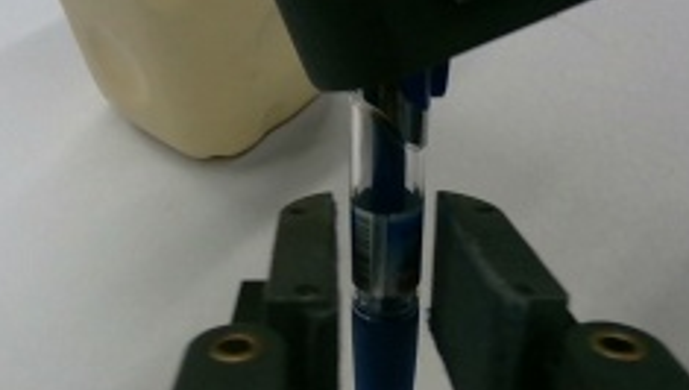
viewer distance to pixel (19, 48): 12.7 inches
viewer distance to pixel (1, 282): 8.8 inches
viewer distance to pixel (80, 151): 10.6 inches
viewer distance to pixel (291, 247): 3.3 inches
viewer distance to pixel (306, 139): 10.5 inches
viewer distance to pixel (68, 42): 12.7 inches
